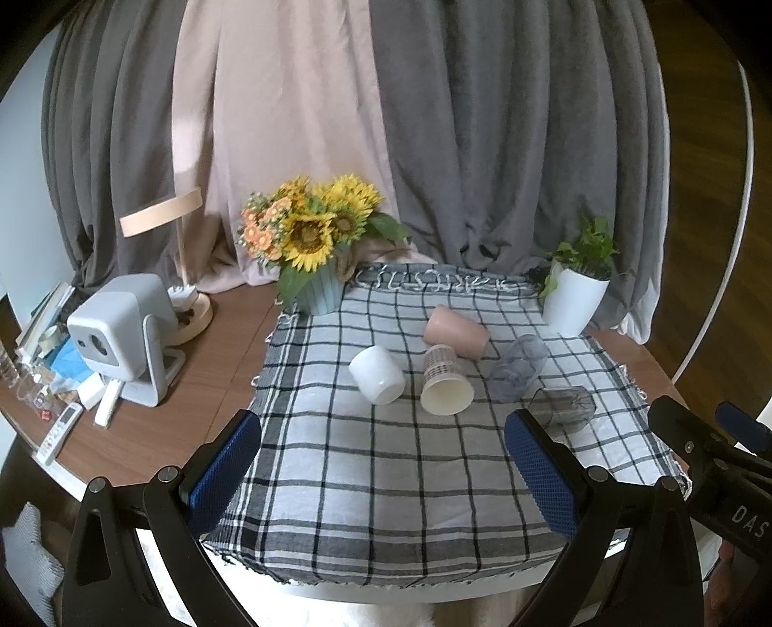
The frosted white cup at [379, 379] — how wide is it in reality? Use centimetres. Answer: Close to 6.0 centimetres.
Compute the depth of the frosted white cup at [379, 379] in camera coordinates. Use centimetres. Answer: Roughly 38.8 centimetres.
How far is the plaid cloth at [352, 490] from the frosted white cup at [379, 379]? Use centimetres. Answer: I'd say 14.9 centimetres.
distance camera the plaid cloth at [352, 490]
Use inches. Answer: It's roughly 12.0 inches from the lens.
